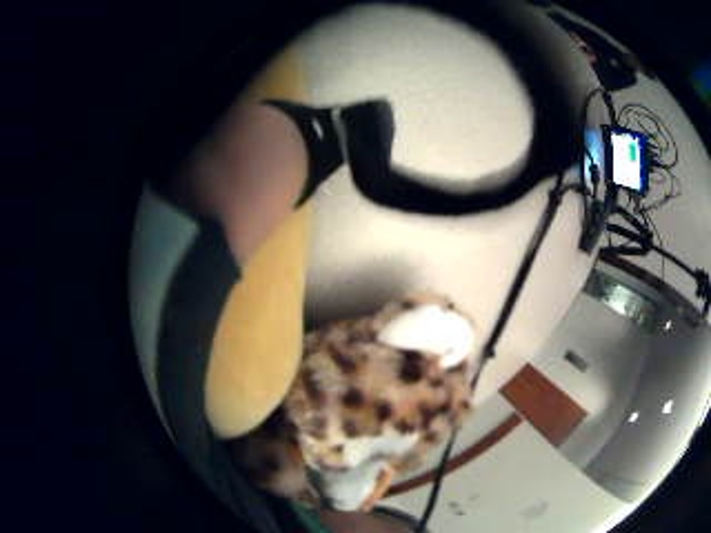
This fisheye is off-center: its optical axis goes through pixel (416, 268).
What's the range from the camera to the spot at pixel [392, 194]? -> 8.1cm
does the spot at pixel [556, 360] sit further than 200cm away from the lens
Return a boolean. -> true
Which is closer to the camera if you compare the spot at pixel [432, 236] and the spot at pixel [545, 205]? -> the spot at pixel [432, 236]
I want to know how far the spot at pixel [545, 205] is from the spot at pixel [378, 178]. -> 14.0cm
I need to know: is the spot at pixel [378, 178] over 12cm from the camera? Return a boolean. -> false
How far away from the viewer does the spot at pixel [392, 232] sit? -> 8.6cm
